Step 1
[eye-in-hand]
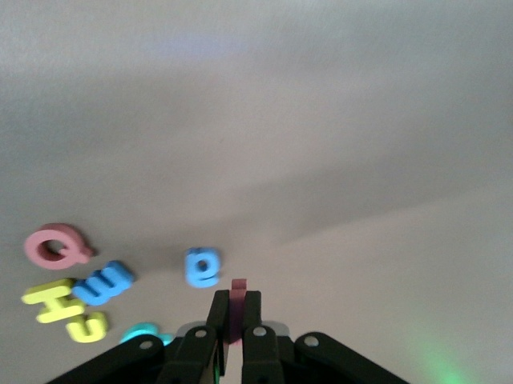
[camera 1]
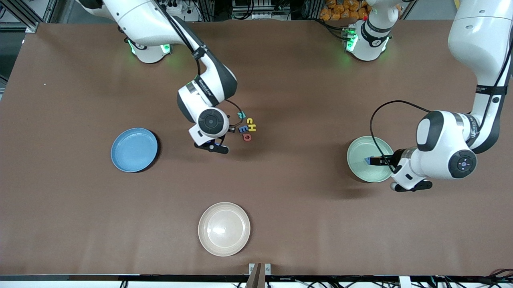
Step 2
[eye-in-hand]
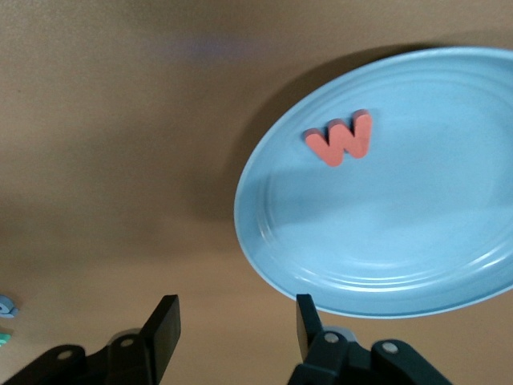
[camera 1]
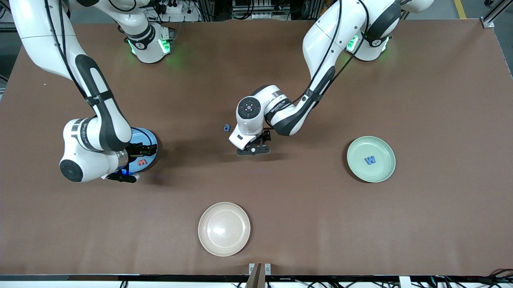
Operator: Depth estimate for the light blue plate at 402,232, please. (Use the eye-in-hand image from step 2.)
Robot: ~8.4 inches
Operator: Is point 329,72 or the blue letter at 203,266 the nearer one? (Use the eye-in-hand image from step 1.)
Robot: point 329,72
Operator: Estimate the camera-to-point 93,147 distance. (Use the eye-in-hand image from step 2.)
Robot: ~7.7 inches
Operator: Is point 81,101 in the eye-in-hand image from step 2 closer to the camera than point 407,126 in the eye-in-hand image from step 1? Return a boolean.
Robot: true
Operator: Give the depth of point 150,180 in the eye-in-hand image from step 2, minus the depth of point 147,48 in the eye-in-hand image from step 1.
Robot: 1.5 inches
